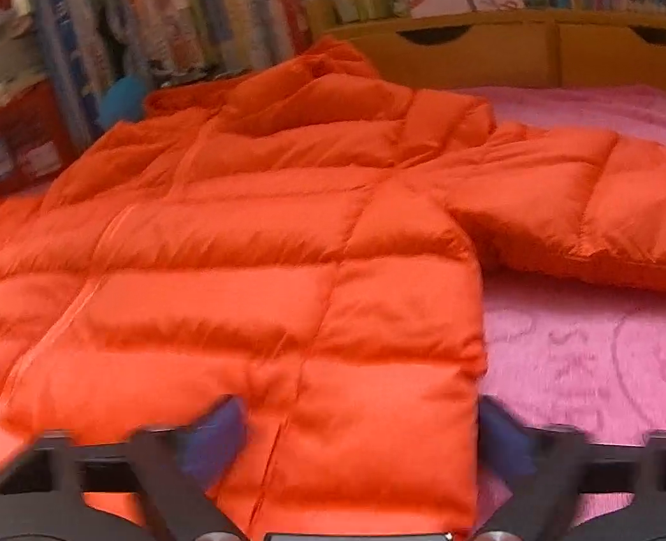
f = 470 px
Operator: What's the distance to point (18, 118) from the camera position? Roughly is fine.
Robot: 56 cm.
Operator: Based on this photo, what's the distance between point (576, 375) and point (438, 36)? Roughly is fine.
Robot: About 39 cm apart.
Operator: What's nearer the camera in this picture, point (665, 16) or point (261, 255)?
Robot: That's point (261, 255).
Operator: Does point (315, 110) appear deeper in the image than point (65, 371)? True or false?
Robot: True
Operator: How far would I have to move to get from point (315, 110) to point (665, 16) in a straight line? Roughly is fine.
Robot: I get 39 cm.
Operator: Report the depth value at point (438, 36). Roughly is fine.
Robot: Somewhere near 43 cm.
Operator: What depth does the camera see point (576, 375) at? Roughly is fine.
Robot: About 16 cm.
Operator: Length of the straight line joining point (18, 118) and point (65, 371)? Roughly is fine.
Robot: approx 58 cm
